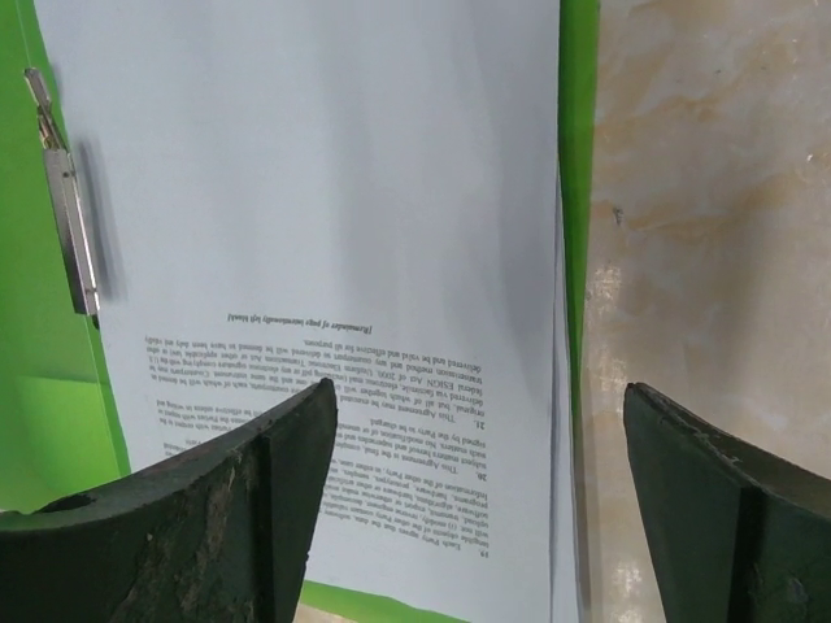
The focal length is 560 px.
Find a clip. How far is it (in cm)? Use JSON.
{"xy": [55, 152], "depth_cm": 24.0}
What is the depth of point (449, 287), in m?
0.20
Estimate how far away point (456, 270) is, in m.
0.20
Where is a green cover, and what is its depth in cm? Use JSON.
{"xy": [33, 434], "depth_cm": 33.2}
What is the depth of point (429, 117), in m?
0.19
